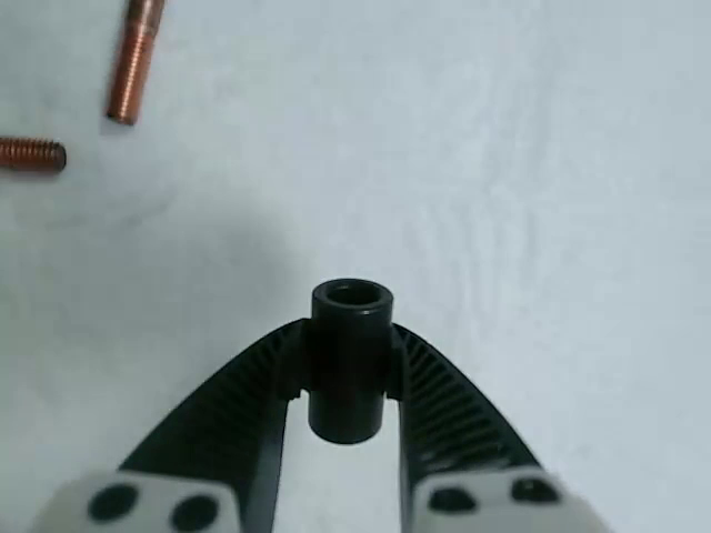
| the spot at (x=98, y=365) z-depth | 16 centimeters |
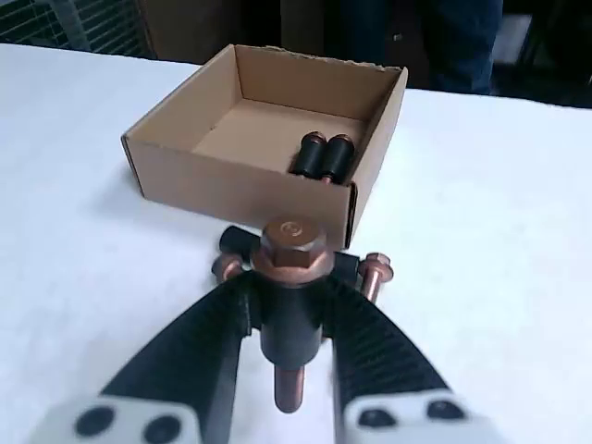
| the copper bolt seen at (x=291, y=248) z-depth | 11 centimeters |
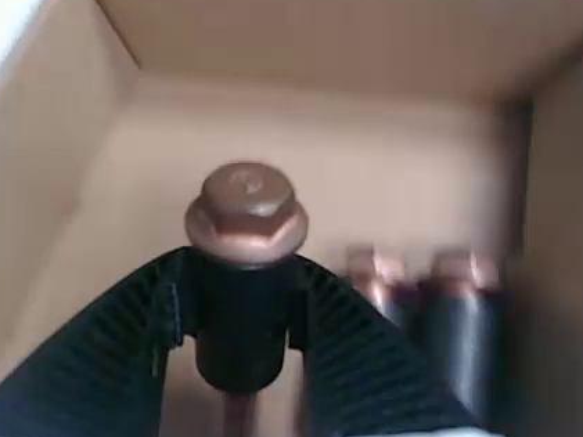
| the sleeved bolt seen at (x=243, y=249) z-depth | 12 centimeters |
